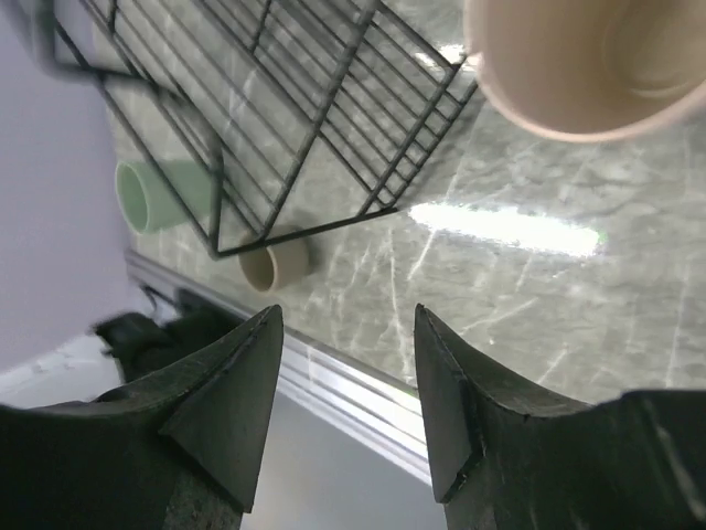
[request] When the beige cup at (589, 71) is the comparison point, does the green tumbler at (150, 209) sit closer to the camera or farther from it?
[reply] Farther.
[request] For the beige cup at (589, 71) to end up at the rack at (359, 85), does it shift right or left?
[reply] Left.
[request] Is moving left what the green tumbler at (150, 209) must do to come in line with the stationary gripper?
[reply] No.
